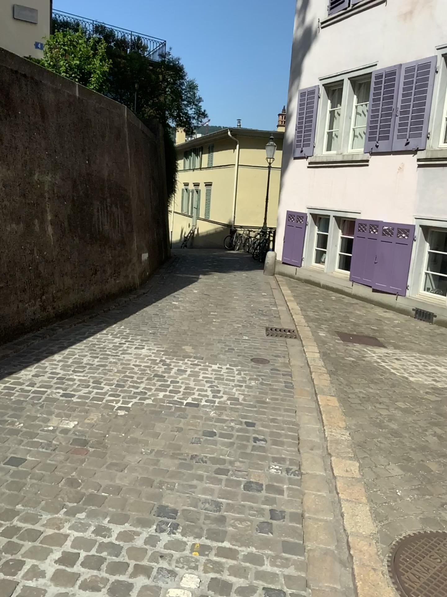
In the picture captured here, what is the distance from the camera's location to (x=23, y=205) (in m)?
4.77

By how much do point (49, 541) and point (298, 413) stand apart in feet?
6.42

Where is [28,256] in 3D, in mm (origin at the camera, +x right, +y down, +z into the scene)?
(-1900, -388, 4805)

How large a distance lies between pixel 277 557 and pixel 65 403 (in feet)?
6.07

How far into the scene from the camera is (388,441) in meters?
3.18

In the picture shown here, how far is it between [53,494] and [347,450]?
1.64m

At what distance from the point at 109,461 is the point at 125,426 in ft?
1.42

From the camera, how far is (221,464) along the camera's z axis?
2723 millimetres

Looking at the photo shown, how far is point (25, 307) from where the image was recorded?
473 cm

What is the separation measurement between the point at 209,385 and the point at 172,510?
67.0 inches

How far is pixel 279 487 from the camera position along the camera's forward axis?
2.54 metres

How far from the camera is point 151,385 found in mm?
3828

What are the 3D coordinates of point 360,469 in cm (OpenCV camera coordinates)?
(76, 96, 279)

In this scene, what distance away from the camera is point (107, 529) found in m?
2.10

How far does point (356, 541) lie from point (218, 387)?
1934 millimetres

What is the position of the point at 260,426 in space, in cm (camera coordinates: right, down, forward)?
(24, 85, 324)

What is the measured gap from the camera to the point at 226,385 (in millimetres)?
3979

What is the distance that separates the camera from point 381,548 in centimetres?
212
